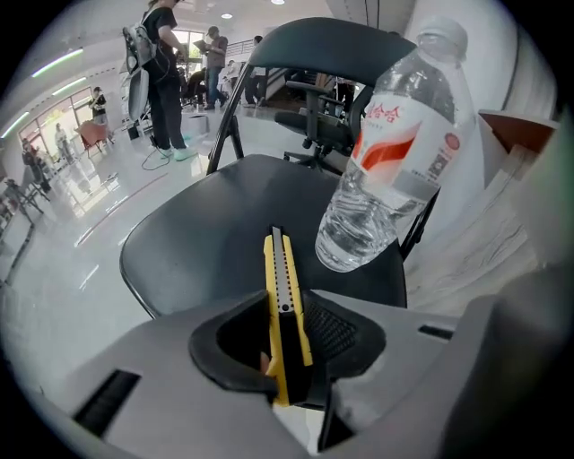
Q: Give me the range from the camera to the knife. Use cm. Tell me briefly.
A: Looking through the camera, the knife is about 10.1 centimeters away.
Q: Under 3.5 centimeters from the camera, pixel (276, 342)? Write 1 for yes and 0 for no.
A: 0
Q: between pixel (308, 281) and pixel (201, 170) which is further from camera
Tell me briefly.
A: For pixel (308, 281) versus pixel (201, 170), the deeper object is pixel (201, 170).
